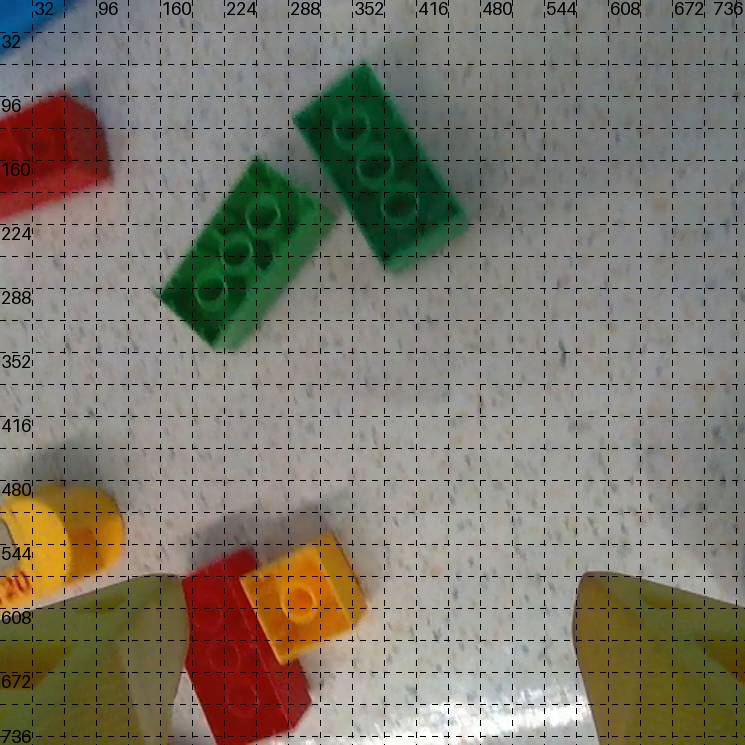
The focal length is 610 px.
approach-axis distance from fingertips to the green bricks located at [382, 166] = 147 millimeters
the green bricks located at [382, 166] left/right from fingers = Right: 2 millimeters
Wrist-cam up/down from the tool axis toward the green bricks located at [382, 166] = Up
